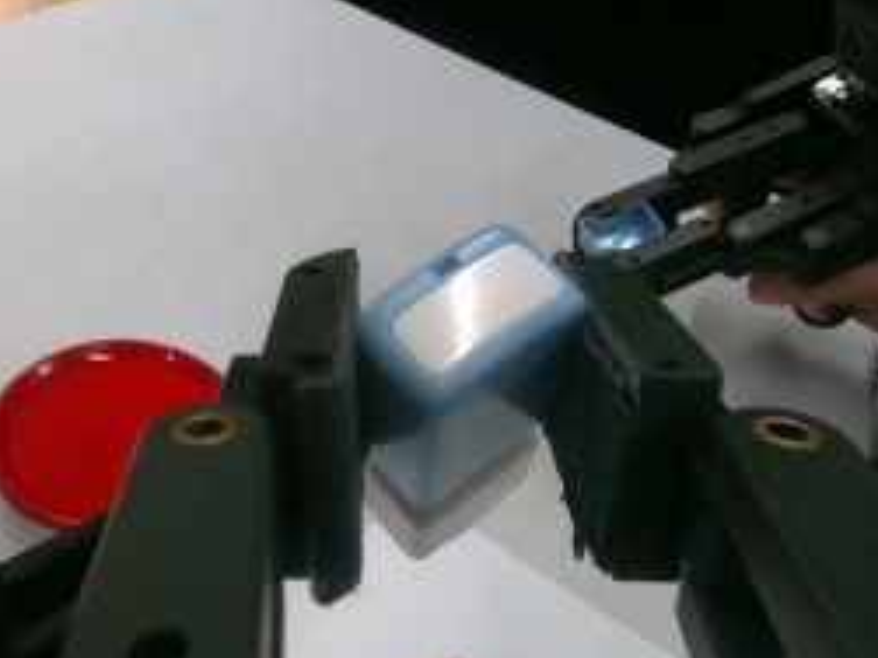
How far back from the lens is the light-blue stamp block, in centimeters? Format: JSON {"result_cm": 8.8}
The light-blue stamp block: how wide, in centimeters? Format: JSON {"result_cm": 3.2}
